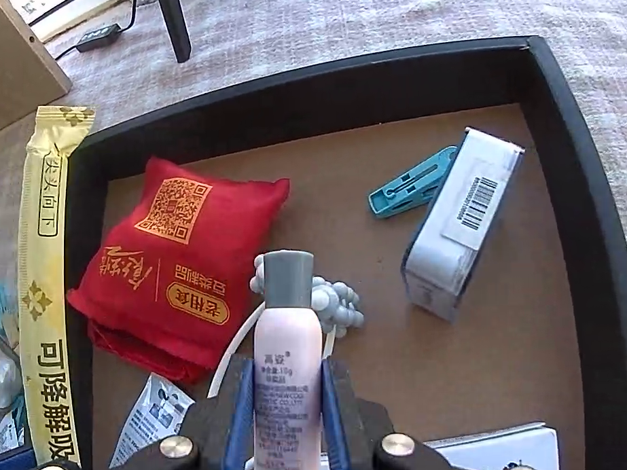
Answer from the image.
Operator: Of the two objects the gold QR code at 177,202 and the grey cap at 287,269, which is shorter lengthwise in real life?
Robot: The grey cap.
Operator: Does sliding the barcode at 479,195 across to the gold QR code at 177,202 bring it closer to the camera or take it farther from the camera?
Robot: Farther.
Operator: Which way along the image's horizontal axis does the grey cap at 287,269 need to go to meet the teal plastic clip at 411,189? Reply with left or right.
Robot: Right.
Operator: Direction check: does moving the barcode at 479,195 to the grey cap at 287,269 mean going left or right in the image?
Robot: Left.
Operator: In the displayed image, does the barcode at 479,195 lie down or up relative to the grey cap at 287,269?
Robot: Up.
Operator: Is the teal plastic clip at 411,189 down or up from the grey cap at 287,269, going by the image?
Robot: Up.
